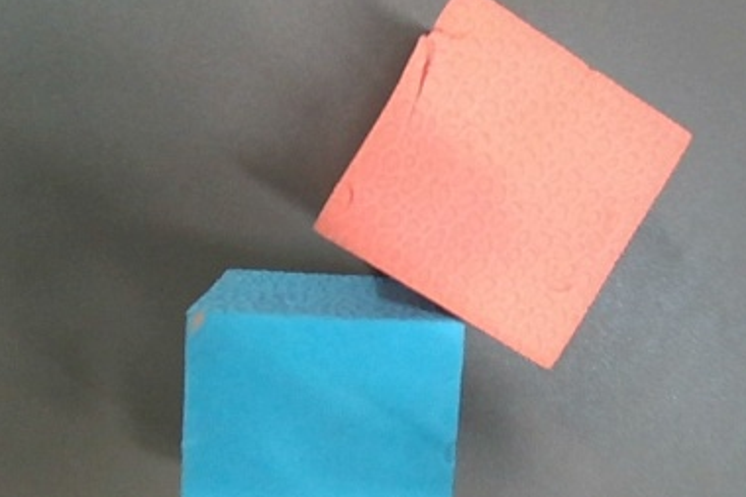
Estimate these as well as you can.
Considering the location of the orange-red block at 505,171, what displacement along the camera's left/right, up/down and forward/back would the light blue block at 320,431 need to reach it? In centimetres, please.
3.9 centimetres to the right; 5.5 centimetres up; 0.4 centimetres back

Would the orange-red block at 505,171 turn out too wide for fingers spreading to 4 centimetres? (Y/N)
Y

